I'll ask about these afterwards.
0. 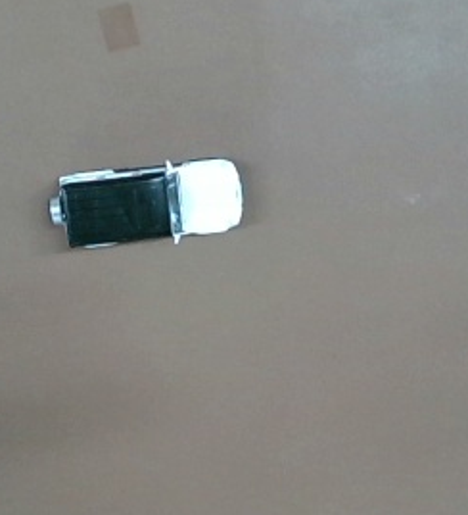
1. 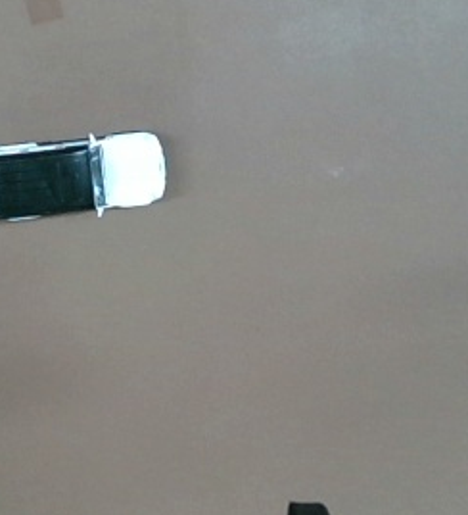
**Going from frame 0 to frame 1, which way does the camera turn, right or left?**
right

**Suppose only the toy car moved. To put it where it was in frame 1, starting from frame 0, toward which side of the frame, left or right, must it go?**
left

